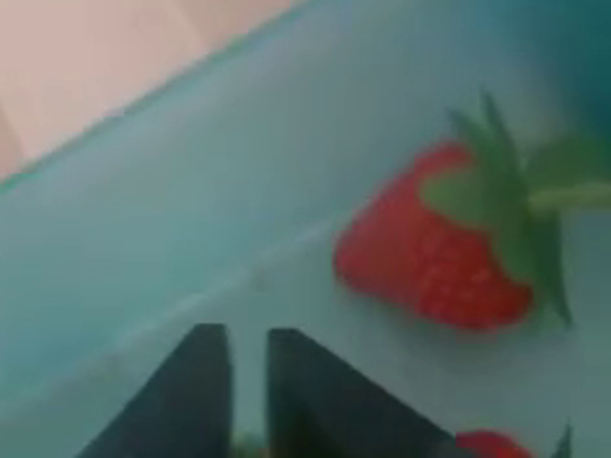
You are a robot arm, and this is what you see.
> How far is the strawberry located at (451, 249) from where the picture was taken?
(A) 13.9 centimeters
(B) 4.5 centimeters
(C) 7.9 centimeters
A
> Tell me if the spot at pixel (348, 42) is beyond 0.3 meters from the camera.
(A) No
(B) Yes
A
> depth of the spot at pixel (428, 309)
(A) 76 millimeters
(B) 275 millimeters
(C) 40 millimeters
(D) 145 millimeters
D
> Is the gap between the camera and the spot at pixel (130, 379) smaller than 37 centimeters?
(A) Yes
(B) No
A
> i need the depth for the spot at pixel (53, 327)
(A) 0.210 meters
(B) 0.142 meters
B
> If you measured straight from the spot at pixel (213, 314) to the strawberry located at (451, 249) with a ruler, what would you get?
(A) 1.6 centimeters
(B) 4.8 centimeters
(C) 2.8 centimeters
B
